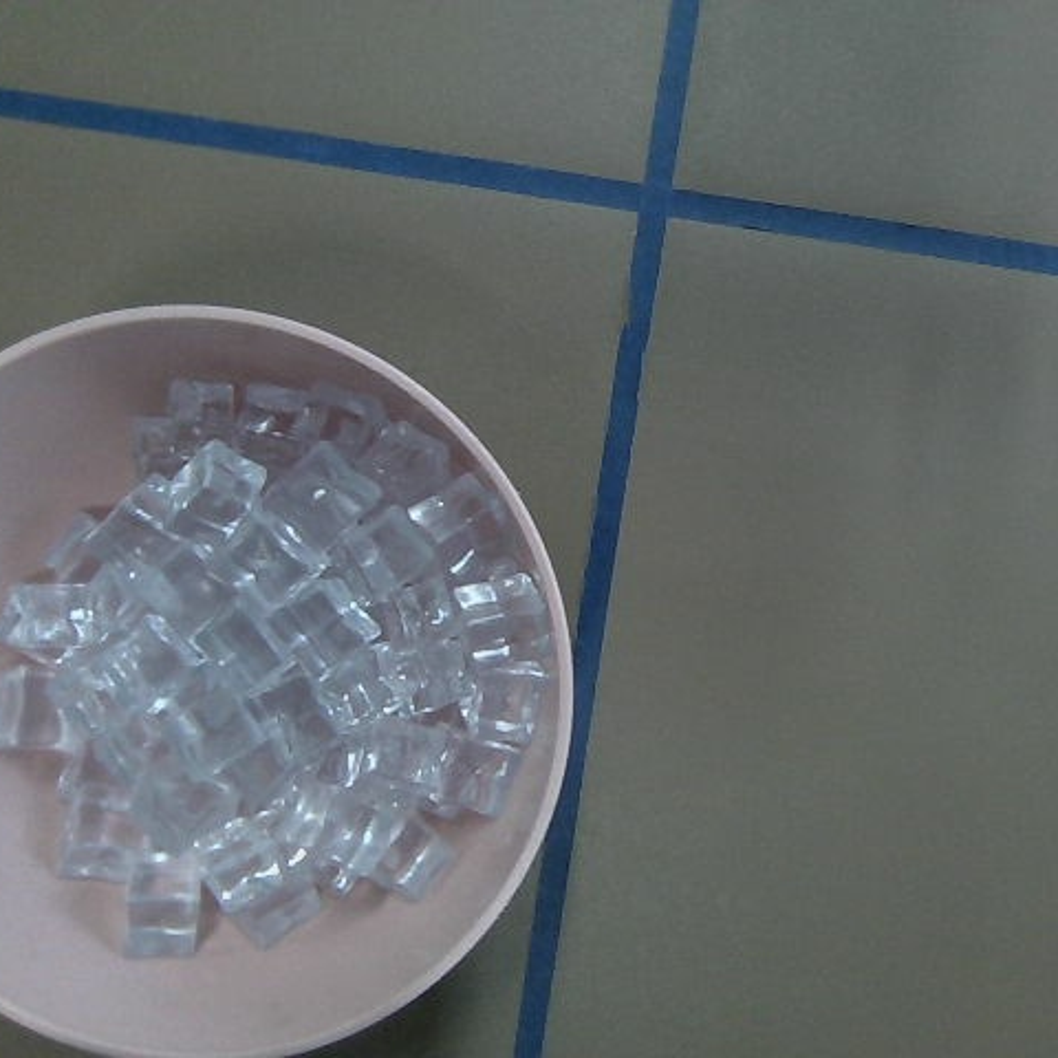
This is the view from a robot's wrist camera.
(1) One statement says the bowl @ [51, 402] is right of the image centre; another says it is left. Which should be rejected, the second or the first?
Solution: the first
(2) To lose sight of the bowl @ [51, 402] as quickly as possible by panning, which way should the camera go, right or left?
Solution: right
